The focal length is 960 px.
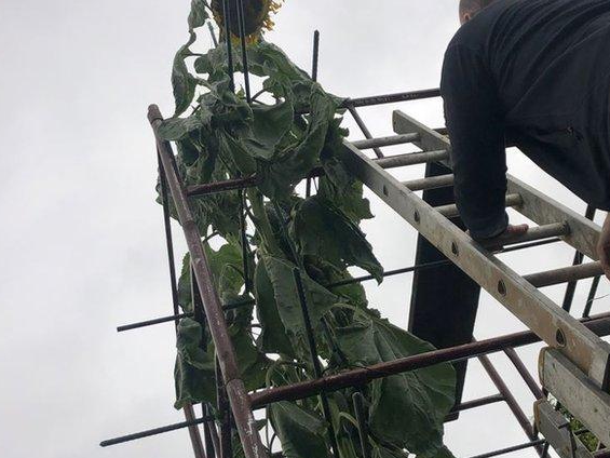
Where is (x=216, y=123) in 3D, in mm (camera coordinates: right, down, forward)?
(-330, -394, 3627)

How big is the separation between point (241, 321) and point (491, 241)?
119 cm

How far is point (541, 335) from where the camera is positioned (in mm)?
2114

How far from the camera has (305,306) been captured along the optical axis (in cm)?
313

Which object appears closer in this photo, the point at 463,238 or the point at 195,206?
the point at 463,238

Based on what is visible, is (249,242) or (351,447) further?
(249,242)

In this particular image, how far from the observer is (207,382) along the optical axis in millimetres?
3396

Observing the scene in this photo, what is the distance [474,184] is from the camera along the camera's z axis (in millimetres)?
2439

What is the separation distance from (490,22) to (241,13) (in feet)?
4.60

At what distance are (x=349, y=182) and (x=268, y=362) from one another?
0.80 metres

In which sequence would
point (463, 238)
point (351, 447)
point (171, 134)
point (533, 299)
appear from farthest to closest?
point (171, 134) → point (351, 447) → point (463, 238) → point (533, 299)

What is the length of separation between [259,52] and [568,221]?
1569mm

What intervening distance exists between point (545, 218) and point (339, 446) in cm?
102

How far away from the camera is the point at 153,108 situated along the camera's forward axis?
12.9 feet

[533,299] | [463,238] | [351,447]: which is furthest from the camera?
[351,447]

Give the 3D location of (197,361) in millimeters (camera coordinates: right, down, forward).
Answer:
(-379, 466, 3402)

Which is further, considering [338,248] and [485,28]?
[338,248]

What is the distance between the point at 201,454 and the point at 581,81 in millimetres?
2587

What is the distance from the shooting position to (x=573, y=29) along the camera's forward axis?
2.10 m

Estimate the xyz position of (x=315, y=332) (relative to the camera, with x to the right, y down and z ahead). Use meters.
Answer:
(0.04, 0.35, 3.28)

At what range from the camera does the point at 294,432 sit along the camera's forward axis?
2.98m

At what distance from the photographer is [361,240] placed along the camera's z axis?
12.1ft

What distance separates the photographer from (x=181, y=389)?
3.38m
